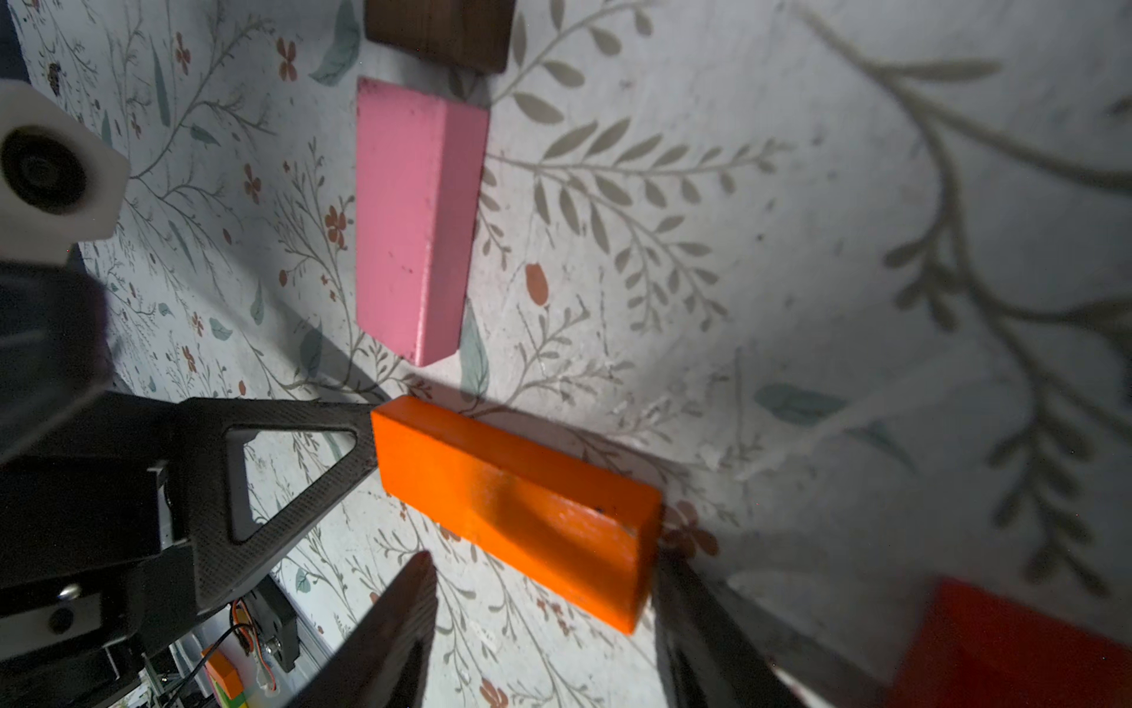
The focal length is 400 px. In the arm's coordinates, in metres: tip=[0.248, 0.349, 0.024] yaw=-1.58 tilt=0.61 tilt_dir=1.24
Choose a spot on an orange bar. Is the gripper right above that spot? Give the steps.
Orange bar: pixel (560, 517)
Spot straight below the gripper: (550, 573)
Offset right in the image ≈ 0.003 m
Offset up in the image ≈ 0.017 m
Image right, in the arm's axes = (cos(yaw), sin(yaw)) = (cos(-1.58), sin(-1.58)) = (-0.009, -1.000)
Image up, in the arm's axes = (-sin(yaw), cos(yaw)) = (1.000, -0.009)
Move = offset right · image right + offset up · image up = 0.003 · (-0.009, -1.000) + 0.017 · (1.000, -0.009) = (0.017, -0.003) m
New position = tip + move = (0.248, 0.349) + (0.017, -0.003) = (0.265, 0.346) m
Length of the move = √(0.017² + (-0.003)²) = 0.017 m
Lined up (within 0.02 m)? 0.017 < 0.02, so yes
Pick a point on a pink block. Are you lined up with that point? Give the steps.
Pink block: pixel (422, 136)
Spot straight below the gripper: (550, 573)
Offset right in the image ≈ -0.033 m
Offset up in the image ≈ 0.092 m
Image right, in the arm's axes = (cos(yaw), sin(yaw)) = (cos(-1.58), sin(-1.58)) = (-0.009, -1.000)
Image up, in the arm's axes = (-sin(yaw), cos(yaw)) = (1.000, -0.009)
Move = offset right · image right + offset up · image up = -0.033 · (-0.009, -1.000) + 0.092 · (1.000, -0.009) = (0.092, 0.032) m
New position = tip + move = (0.248, 0.349) + (0.092, 0.032) = (0.340, 0.381) m
Length of the move = √(0.092² + 0.032²) = 0.097 m
Lined up (within 0.02 m)? 0.097 ≥ 0.02, so no
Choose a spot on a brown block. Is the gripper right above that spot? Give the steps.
Brown block: pixel (457, 33)
Spot straight below the gripper: (550, 573)
Offset right in the image ≈ -0.021 m
Offset up in the image ≈ 0.107 m
Image right, in the arm's axes = (cos(yaw), sin(yaw)) = (cos(-1.58), sin(-1.58)) = (-0.009, -1.000)
Image up, in the arm's axes = (-sin(yaw), cos(yaw)) = (1.000, -0.009)
Move = offset right · image right + offset up · image up = -0.021 · (-0.009, -1.000) + 0.107 · (1.000, -0.009) = (0.107, 0.020) m
New position = tip + move = (0.248, 0.349) + (0.107, 0.020) = (0.355, 0.369) m
Length of the move = √(0.107² + 0.020²) = 0.109 m
Lined up (within 0.02 m)? 0.109 ≥ 0.02, so no
